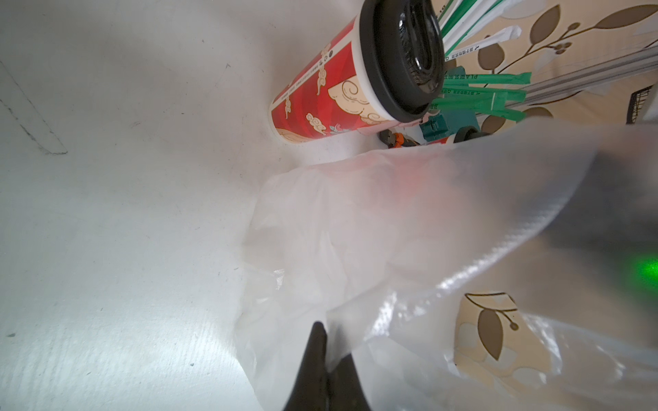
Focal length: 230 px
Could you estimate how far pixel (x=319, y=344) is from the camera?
8.0 cm
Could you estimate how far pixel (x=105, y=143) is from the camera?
18.5 cm
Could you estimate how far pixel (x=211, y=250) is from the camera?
23.5 cm
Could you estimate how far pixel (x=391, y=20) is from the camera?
14.2 cm
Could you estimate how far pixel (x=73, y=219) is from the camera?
17.4 cm
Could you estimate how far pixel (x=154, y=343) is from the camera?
20.5 cm
